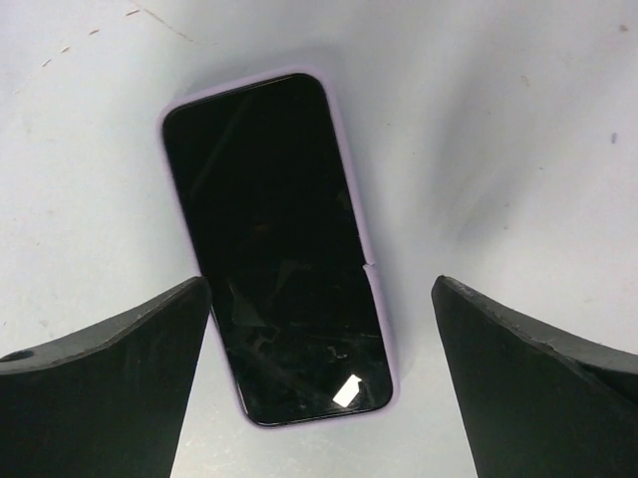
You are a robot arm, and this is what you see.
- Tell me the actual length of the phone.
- 154 mm
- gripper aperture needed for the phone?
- 75 mm
